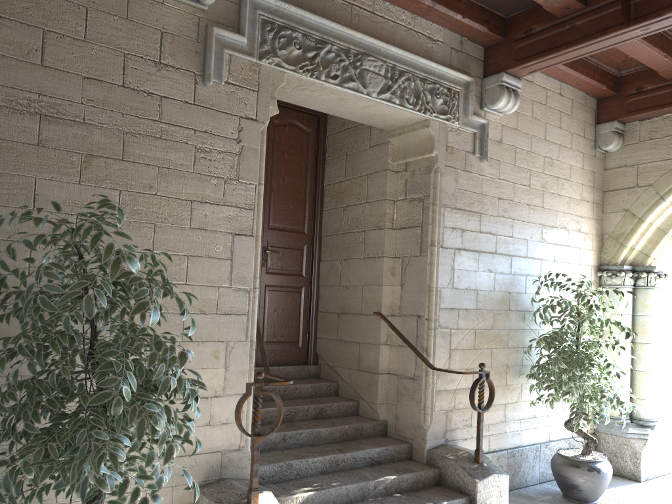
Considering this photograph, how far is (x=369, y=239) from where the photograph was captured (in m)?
4.20

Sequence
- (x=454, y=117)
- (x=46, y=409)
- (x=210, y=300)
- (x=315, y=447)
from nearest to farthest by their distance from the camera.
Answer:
1. (x=46, y=409)
2. (x=210, y=300)
3. (x=315, y=447)
4. (x=454, y=117)

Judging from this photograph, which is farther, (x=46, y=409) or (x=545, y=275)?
(x=545, y=275)

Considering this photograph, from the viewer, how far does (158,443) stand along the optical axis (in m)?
1.86

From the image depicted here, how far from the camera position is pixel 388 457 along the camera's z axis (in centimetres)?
372

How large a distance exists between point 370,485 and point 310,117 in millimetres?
2844

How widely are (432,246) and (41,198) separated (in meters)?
2.33

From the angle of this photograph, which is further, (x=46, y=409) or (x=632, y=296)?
(x=632, y=296)

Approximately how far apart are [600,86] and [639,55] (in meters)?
0.61

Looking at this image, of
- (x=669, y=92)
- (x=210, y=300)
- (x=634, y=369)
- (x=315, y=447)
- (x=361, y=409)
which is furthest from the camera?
(x=634, y=369)

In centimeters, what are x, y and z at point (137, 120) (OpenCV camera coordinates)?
(-91, -72, 266)

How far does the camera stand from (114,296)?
196cm

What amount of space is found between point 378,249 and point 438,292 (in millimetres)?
550

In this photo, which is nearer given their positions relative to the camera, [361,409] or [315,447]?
[315,447]

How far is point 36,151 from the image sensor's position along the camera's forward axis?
2.41 meters

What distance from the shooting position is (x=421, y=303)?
3857 mm

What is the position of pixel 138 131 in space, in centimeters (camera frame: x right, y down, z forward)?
(-90, -67, 266)

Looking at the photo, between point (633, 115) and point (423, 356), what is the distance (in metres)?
2.77

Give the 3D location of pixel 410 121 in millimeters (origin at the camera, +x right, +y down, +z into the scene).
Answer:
(495, -1045, 3862)

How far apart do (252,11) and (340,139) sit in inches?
65.3

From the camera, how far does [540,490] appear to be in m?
4.29

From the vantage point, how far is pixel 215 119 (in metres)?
2.88

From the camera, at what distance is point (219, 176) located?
2896mm
